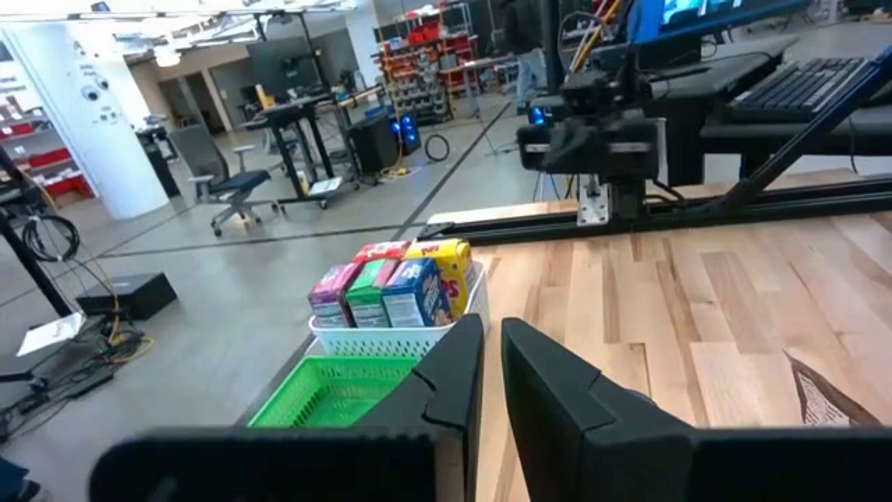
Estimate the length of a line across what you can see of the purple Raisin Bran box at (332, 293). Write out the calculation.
Real size ≈ 7.0 cm
Opposite edges: (329, 326), (336, 266)
Apparent size = √((336 − 329)² + (326 − 266)²) = 60 px
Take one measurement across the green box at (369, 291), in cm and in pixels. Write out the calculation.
Real size ≈ 7.2 cm
Opposite edges: (365, 326), (374, 261)
Apparent size = √((374 − 365)² + (326 − 261)²) = 66 px
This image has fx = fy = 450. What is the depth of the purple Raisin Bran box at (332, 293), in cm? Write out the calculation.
Distance from the camera = focal length × real size / apparent size = 450 × 7.0 / 60 = 52.5 cm
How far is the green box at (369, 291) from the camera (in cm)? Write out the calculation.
Distance from the camera = focal length × real size / apparent size = 450 × 7.2 / 66 = 49.1 cm
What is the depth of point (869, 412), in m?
0.342
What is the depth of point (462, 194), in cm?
290.1
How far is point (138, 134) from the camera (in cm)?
430.9
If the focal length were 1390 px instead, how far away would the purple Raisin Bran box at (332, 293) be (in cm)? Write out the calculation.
Distance from the camera = focal length × real size / apparent size = 1390 × 7.0 / 60 = 162.2 cm
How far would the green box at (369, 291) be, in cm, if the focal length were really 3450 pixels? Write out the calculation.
Distance from the camera = focal length × real size / apparent size = 3450 × 7.2 / 66 = 376.4 cm
